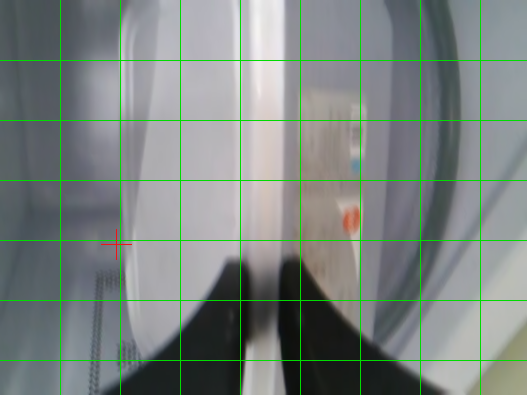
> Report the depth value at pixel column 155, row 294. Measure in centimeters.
Estimated at 20.2 centimetres.
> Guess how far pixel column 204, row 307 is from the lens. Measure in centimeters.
Somewhere near 8.8 centimetres.
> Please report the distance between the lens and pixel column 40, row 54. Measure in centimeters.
It's about 31.1 centimetres away.
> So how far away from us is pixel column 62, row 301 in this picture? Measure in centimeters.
About 32.2 centimetres from the camera.
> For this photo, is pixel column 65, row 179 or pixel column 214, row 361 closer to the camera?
Pixel column 214, row 361 is closer.
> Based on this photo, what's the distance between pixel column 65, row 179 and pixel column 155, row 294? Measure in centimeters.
About 19.9 centimetres apart.
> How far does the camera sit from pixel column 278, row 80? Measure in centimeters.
11.4 centimetres, roughly.
